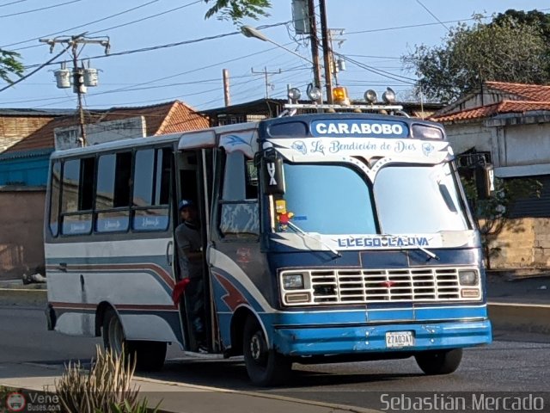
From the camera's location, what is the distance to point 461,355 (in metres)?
11.8

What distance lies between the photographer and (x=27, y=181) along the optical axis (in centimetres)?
5522

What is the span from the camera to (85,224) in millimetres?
14133

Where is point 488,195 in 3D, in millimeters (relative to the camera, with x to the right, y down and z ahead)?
(2340, -118, 12031)

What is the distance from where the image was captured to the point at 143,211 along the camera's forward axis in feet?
42.7

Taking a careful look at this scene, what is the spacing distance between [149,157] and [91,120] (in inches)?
1793

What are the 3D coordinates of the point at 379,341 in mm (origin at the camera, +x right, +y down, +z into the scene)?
(1020, 1314, 10727)

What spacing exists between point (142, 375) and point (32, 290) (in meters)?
16.9

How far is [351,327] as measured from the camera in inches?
419

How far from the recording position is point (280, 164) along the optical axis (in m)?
10.7

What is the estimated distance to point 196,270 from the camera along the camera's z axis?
1223 centimetres

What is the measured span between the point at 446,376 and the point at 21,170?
4683 centimetres

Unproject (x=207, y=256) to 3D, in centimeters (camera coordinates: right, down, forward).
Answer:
(-74, 55, 1198)

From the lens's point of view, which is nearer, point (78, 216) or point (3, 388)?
point (3, 388)

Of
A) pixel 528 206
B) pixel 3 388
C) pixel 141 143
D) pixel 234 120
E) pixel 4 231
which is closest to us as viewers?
pixel 3 388

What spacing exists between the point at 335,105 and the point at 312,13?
17.6m

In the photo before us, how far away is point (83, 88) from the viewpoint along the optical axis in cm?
4356

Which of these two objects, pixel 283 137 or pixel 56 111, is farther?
pixel 56 111

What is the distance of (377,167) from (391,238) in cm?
81

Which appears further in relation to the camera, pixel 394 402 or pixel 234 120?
pixel 234 120

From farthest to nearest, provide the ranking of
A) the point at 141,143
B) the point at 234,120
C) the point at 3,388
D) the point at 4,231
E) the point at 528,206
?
the point at 234,120, the point at 4,231, the point at 528,206, the point at 141,143, the point at 3,388

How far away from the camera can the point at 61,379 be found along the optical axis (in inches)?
331

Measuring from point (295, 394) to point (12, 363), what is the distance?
488cm
